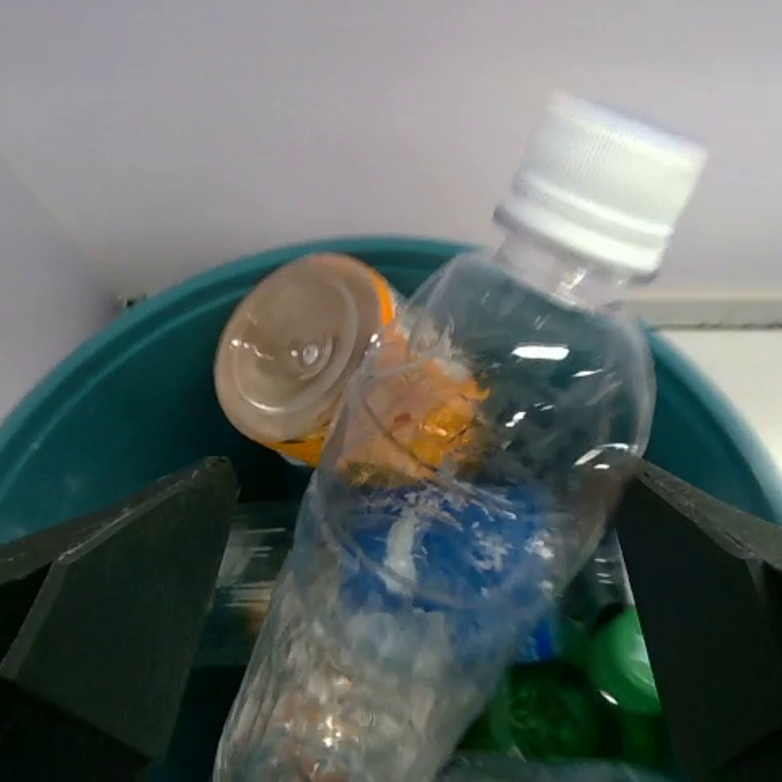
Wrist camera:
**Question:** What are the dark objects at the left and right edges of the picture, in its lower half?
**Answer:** Gripper fingers

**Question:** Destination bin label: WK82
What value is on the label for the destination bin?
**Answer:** The destination bin label reads WK82.

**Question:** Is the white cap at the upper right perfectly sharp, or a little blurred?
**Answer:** A little blurred

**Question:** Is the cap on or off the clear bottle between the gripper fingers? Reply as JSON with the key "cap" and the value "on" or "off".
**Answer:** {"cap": "on"}

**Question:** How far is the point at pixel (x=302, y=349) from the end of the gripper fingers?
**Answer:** 74 mm

